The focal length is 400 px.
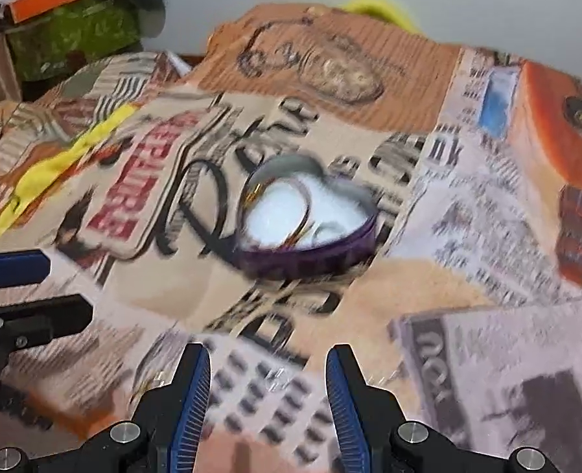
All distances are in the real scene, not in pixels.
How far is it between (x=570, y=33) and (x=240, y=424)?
143.6cm

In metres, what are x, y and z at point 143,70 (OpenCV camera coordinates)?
(-0.382, -0.447, 0.950)

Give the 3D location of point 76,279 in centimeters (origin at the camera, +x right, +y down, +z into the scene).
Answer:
(-15.7, 3.0, 26.3)

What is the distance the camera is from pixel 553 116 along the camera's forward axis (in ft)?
1.687

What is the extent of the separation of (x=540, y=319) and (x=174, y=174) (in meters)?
0.325

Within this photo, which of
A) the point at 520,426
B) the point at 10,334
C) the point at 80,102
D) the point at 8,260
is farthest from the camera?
the point at 80,102

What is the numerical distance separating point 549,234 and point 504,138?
24.5 cm

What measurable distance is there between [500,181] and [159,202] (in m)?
0.343

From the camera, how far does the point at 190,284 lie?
0.899 feet

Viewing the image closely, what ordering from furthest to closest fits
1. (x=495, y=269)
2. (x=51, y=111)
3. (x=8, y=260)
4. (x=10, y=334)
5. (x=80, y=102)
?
(x=80, y=102), (x=51, y=111), (x=495, y=269), (x=8, y=260), (x=10, y=334)

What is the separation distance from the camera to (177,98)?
1.667 feet

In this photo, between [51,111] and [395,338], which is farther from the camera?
[51,111]

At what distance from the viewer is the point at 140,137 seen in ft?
1.248

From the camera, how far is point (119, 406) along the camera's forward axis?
6.98 inches

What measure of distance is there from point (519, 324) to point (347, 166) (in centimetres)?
19.2

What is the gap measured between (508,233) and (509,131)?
1.019 feet

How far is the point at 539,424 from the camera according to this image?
192 millimetres

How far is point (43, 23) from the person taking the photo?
115.1 centimetres

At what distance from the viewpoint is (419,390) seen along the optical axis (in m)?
0.192

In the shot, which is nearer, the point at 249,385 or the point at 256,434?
the point at 256,434

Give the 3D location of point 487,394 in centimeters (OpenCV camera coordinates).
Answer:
(11.9, 9.1, 20.5)

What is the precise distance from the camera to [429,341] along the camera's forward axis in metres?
0.215

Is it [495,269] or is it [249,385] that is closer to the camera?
[249,385]
